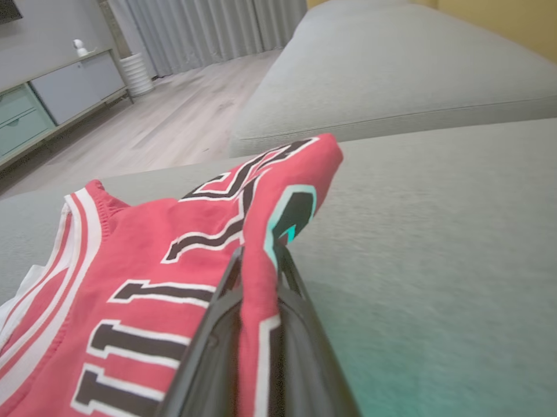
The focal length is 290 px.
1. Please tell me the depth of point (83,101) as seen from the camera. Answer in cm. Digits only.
218
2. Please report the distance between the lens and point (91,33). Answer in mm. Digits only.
2660
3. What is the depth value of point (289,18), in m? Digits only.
3.10
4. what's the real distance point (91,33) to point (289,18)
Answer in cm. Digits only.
194
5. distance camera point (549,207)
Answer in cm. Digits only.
17
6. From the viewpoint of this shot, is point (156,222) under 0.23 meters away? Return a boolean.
true
